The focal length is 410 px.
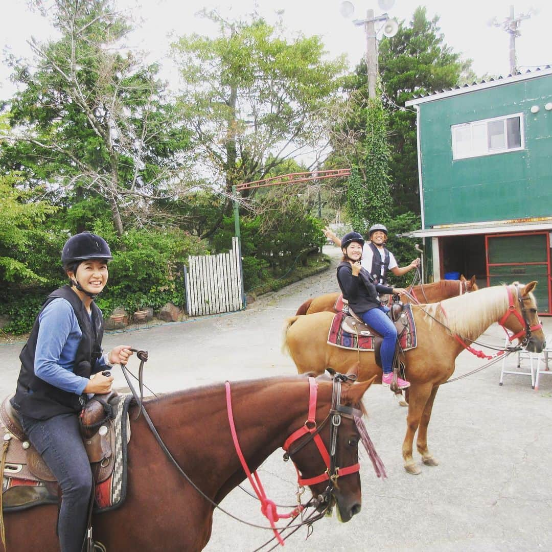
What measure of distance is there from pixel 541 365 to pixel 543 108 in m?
8.20

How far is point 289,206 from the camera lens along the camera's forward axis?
17188 millimetres

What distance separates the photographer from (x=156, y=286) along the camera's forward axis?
1382 centimetres

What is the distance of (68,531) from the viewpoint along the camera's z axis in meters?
1.89

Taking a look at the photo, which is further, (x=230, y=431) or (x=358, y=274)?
(x=358, y=274)

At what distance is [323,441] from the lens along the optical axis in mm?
2086

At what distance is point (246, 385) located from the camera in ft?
7.37

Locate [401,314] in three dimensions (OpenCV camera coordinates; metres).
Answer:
(1.48, 0.45, 4.82)

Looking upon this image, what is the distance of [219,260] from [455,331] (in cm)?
1085

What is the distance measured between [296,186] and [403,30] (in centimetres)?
984

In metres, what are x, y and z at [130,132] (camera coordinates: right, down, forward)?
(-5.03, -4.98, 14.20)

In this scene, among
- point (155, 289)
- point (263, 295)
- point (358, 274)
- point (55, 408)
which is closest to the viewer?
point (55, 408)

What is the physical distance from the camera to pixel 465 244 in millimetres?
17234

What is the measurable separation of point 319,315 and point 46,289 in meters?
11.1

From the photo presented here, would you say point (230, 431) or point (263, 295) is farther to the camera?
point (263, 295)

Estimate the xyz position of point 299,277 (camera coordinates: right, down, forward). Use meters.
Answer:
(1.13, 0.09, 19.92)

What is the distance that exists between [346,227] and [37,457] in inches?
688

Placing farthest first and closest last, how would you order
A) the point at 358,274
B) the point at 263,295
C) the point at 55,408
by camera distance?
1. the point at 263,295
2. the point at 358,274
3. the point at 55,408

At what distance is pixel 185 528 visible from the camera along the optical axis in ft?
6.58

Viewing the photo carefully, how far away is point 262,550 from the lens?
3.31m

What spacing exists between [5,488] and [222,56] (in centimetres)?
1828

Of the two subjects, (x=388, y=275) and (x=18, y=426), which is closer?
(x=18, y=426)

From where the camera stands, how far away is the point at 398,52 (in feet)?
65.3
